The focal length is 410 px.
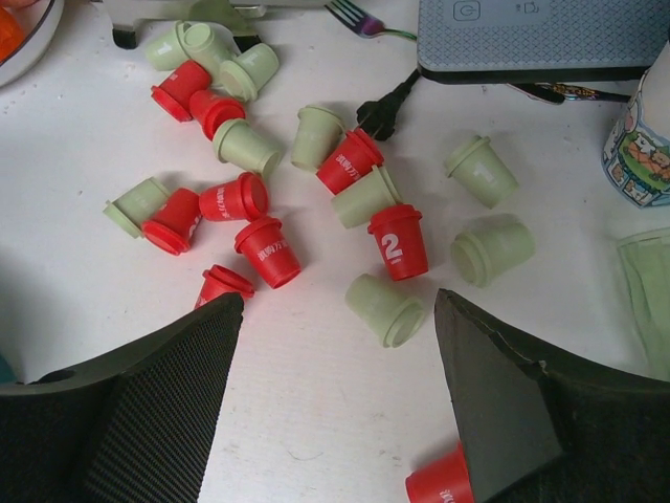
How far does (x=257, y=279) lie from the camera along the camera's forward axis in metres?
0.291

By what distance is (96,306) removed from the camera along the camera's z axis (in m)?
0.306

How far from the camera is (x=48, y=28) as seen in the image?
37.4cm

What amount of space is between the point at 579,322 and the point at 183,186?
0.971ft

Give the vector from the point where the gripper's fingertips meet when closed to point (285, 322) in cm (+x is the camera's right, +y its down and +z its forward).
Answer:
(-3.0, 2.8, 12.9)

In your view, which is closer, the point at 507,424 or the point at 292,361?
the point at 507,424

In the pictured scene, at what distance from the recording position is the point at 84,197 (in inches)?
13.37

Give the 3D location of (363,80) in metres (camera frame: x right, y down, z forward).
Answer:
(0.021, -0.139, 0.327)

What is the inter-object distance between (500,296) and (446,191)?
3.17 inches

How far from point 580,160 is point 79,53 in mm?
450

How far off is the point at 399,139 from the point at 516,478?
259 mm

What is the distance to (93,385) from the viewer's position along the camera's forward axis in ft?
0.223

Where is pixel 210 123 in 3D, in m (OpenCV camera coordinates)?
(-0.095, -0.098, 0.306)

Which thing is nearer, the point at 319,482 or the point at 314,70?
the point at 319,482

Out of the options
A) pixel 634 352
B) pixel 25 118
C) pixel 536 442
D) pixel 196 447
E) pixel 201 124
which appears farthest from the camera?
pixel 25 118

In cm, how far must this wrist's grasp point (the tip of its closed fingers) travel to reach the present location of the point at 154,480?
7.8

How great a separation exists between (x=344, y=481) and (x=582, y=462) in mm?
209

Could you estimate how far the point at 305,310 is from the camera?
27.8 cm

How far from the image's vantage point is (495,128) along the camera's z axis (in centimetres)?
29.6

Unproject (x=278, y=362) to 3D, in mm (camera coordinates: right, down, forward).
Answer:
(-39, 71, 270)

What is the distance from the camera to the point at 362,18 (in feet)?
1.117

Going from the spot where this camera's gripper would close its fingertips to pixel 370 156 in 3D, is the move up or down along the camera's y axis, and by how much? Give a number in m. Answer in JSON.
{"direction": "up", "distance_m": 0.083}

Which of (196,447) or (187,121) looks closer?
(196,447)

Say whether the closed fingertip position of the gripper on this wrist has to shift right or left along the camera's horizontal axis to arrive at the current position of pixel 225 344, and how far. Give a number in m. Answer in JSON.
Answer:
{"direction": "left", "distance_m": 0.031}

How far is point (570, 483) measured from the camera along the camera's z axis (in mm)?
67

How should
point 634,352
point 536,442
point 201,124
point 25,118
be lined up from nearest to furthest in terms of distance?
point 536,442 < point 634,352 < point 201,124 < point 25,118

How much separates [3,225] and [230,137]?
0.724 ft
